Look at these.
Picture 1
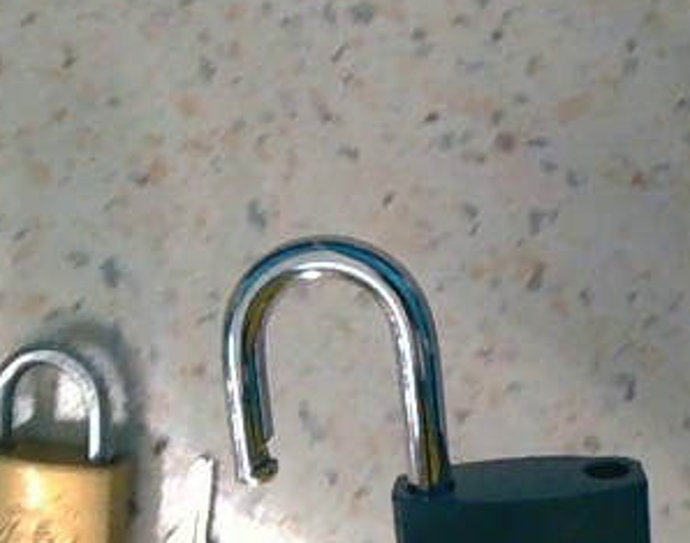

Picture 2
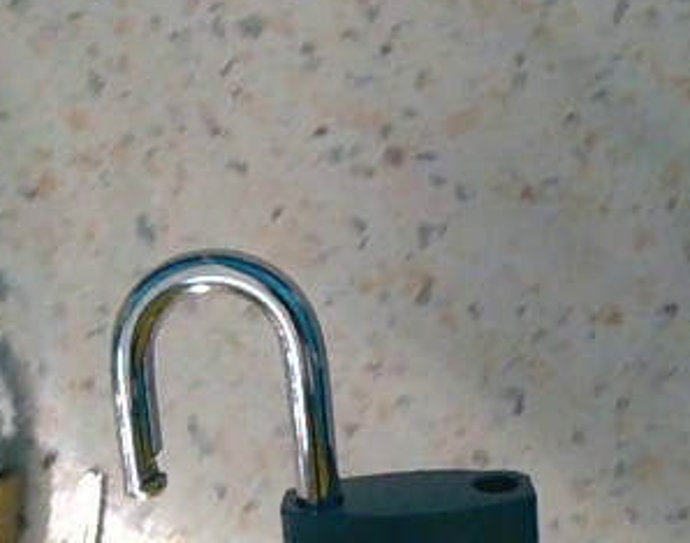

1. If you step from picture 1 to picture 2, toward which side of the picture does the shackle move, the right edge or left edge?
left edge
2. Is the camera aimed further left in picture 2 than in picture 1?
no
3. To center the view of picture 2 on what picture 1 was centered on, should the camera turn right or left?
left
